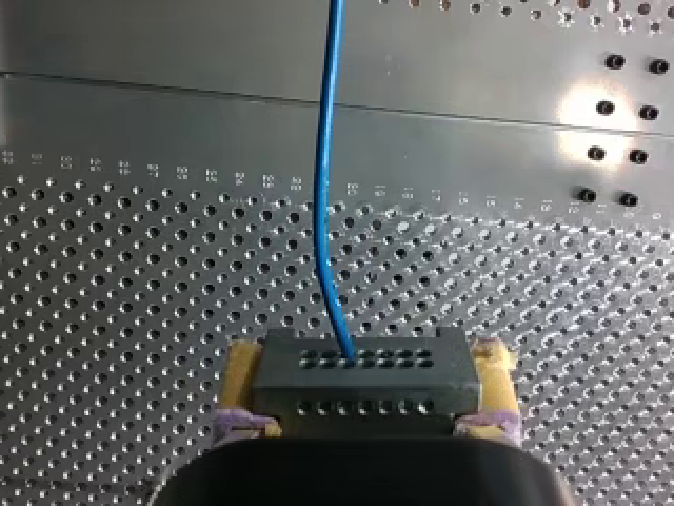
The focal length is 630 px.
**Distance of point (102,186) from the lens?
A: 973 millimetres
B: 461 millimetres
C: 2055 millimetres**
B: 461 millimetres

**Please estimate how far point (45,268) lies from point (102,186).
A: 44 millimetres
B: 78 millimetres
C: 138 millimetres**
B: 78 millimetres

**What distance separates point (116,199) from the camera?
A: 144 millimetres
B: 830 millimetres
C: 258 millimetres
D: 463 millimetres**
D: 463 millimetres

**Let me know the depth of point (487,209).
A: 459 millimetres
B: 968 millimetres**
A: 459 millimetres

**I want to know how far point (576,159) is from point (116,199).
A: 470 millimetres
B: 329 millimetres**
B: 329 millimetres

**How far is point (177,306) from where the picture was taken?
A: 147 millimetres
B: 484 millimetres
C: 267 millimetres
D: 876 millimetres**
B: 484 millimetres

